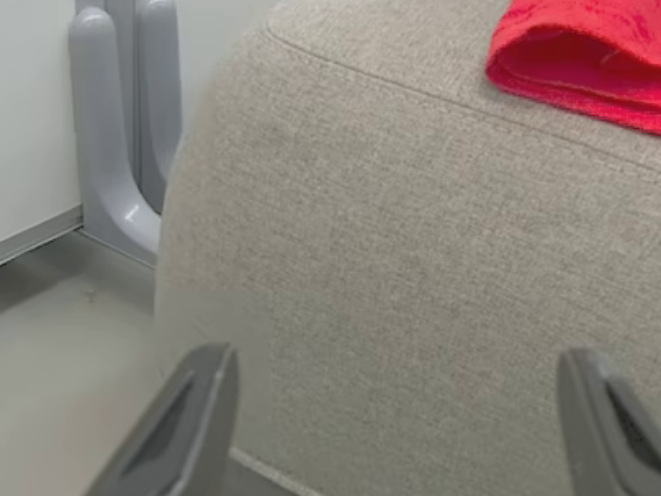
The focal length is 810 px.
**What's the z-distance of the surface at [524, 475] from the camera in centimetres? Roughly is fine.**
about 32 cm

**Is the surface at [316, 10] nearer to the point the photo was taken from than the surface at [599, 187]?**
no

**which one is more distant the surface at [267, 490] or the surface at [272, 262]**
the surface at [267, 490]

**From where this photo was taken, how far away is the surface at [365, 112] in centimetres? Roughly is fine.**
about 33 cm

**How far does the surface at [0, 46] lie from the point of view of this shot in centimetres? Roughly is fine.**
about 55 cm

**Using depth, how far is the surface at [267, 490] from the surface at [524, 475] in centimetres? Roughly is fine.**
about 16 cm

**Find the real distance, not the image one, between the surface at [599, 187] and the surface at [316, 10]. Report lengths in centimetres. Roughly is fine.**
about 16 cm

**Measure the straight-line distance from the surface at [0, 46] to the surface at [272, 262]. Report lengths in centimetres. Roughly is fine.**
about 31 cm

